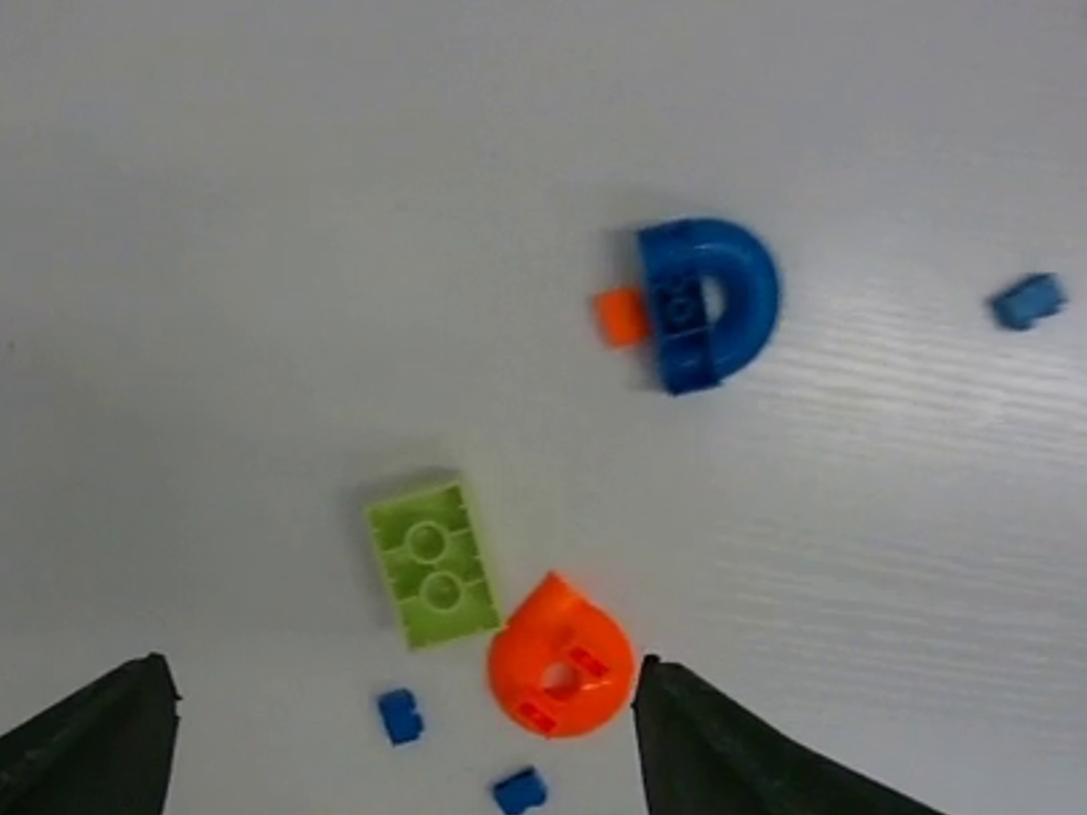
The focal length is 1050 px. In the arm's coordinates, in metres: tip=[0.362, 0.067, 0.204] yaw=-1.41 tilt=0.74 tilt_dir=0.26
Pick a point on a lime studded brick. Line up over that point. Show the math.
Lime studded brick: pixel (428, 551)
Where the gripper would land: (477, 539)
Error right in the image ~ -0.015 m
Error up in the image ~ -0.004 m
Image right, in the arm's axes = (cos(yaw), sin(yaw)) = (cos(-1.41), sin(-1.41)) = (0.160, -0.987)
Image up, in the arm's axes = (-sin(yaw), cos(yaw)) = (0.987, 0.160)
Move = error right * image right + error up * image up = -0.015 * (0.160, -0.987) + (-0.004) * (0.987, 0.160) = (-0.006, 0.014) m
New position = tip + move = (0.362, 0.067) + (-0.006, 0.014) = (0.356, 0.081) m
Distance to move = sqrt((-0.006)**2 + 0.014**2) = 0.015 m
Lined up before the move (within 0.02 m)? 0.015 < 0.02, so yes
